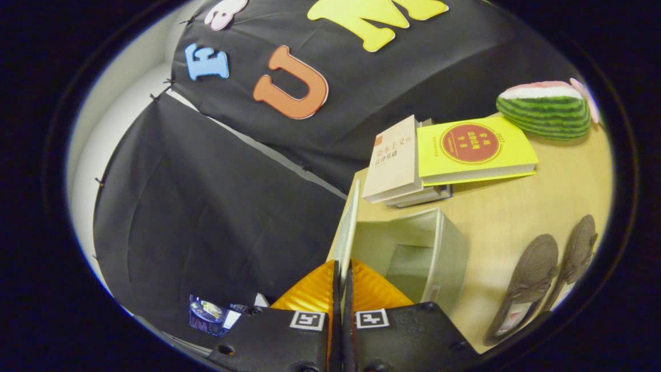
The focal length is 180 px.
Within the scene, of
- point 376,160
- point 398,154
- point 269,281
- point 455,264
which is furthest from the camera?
point 269,281

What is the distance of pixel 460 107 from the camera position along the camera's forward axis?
40.5 centimetres

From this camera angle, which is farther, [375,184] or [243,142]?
[243,142]

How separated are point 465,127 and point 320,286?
1.459ft

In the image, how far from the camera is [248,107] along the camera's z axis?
2.608 feet

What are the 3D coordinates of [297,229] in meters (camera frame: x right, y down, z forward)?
(-0.176, 0.263, 0.940)

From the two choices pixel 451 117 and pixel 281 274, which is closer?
pixel 451 117

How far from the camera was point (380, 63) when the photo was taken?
0.416 meters

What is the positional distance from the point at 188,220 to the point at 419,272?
99.9 cm

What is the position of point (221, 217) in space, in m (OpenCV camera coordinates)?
(-0.554, 0.184, 0.807)

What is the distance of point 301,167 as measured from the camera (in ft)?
3.499

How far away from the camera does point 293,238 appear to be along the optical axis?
92.6 centimetres

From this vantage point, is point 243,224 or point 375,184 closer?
point 375,184

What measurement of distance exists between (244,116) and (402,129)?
81.7 cm

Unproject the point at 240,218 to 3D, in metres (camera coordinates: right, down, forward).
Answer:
(-0.460, 0.186, 0.845)

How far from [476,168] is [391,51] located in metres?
0.436

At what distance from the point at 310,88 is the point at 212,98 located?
0.694m

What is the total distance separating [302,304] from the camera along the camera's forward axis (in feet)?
0.258

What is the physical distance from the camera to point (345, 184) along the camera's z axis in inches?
40.69

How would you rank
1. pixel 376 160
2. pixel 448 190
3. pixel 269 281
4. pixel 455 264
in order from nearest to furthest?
pixel 455 264
pixel 448 190
pixel 376 160
pixel 269 281

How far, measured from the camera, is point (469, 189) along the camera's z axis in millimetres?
331

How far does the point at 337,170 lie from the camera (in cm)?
95.0

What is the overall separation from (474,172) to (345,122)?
0.526m
